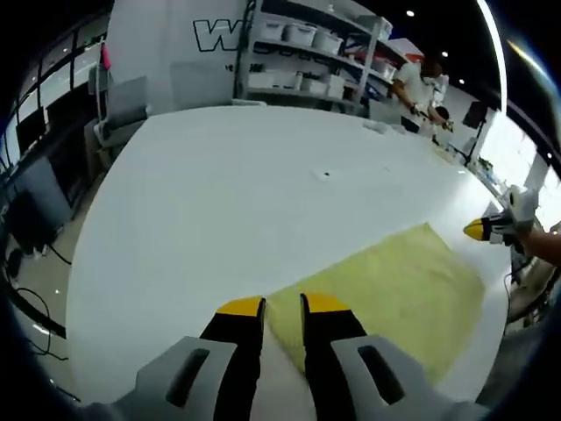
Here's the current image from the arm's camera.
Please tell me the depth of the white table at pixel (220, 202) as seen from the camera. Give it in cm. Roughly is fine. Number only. 27
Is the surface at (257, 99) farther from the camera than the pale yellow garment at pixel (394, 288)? Yes.
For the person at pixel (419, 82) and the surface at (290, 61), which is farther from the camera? surface at (290, 61)
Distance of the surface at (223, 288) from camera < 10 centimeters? No.
